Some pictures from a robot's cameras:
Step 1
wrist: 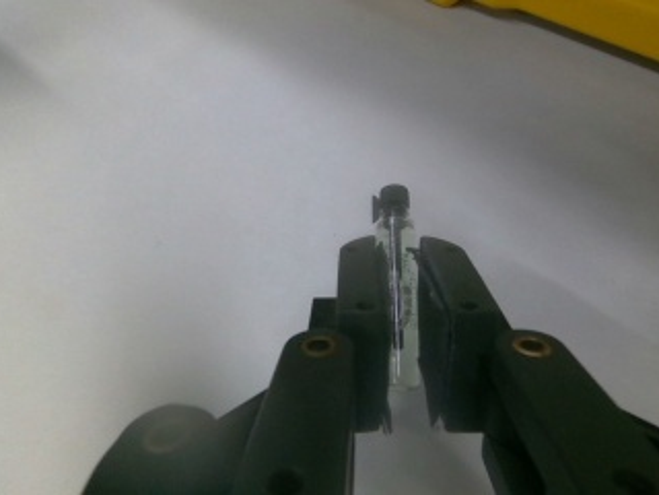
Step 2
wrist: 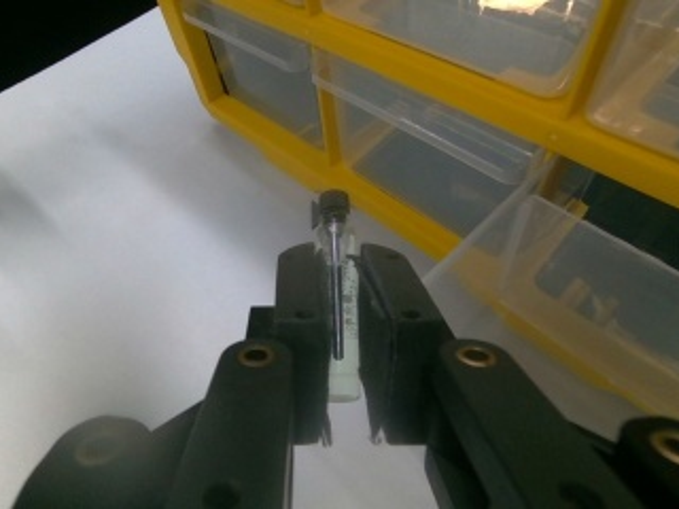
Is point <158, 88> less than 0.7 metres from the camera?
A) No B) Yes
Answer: B)
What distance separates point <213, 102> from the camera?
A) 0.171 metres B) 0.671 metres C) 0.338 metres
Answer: C)
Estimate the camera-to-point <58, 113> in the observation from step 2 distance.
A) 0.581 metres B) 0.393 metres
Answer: B)
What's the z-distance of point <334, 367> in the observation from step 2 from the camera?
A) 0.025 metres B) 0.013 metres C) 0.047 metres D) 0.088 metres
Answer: D)
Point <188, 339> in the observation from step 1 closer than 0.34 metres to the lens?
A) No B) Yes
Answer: B)
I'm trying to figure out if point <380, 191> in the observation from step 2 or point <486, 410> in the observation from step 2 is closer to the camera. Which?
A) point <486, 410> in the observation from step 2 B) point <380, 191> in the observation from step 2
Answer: A)
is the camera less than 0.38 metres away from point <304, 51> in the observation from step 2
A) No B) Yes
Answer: B)
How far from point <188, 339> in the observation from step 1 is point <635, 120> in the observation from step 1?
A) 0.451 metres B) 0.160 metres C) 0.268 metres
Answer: B)
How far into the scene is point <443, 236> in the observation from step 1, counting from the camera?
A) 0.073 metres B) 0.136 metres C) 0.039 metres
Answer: B)
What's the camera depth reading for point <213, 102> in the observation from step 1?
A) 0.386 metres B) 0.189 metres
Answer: B)
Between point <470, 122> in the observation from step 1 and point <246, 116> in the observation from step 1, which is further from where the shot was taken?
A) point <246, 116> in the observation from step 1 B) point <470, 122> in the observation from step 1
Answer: A)
